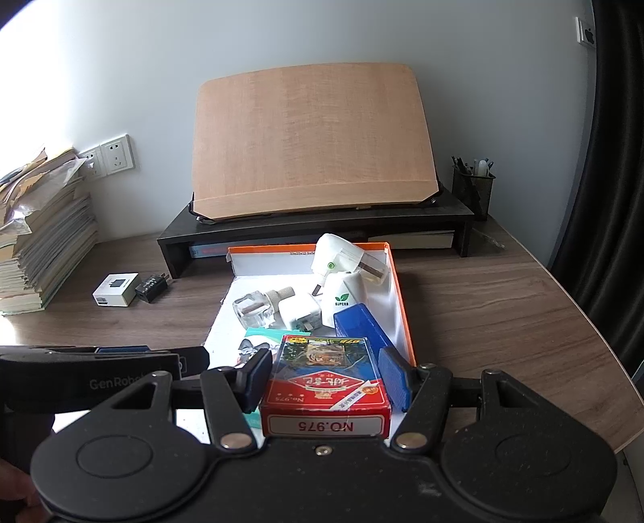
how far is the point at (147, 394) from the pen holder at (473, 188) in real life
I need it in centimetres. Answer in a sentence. distance from the pen holder at (473, 188) to the point at (147, 394) is roughly 60.7 cm
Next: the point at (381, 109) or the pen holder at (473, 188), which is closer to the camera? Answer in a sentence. In this photo, of the point at (381, 109) and the pen holder at (473, 188), the one closer to the camera is the point at (381, 109).
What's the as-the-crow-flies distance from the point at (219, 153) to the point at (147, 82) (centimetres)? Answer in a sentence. A string stretched from the point at (219, 153) to the point at (147, 82) would measure 28.6 cm.
